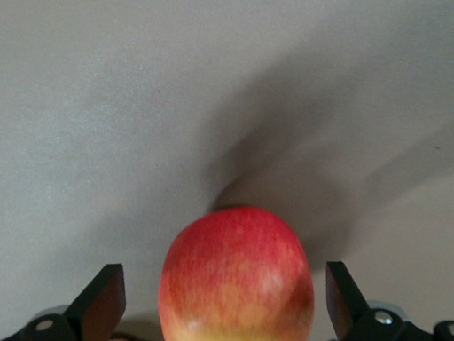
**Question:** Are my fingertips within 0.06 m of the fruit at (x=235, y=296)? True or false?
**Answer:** true

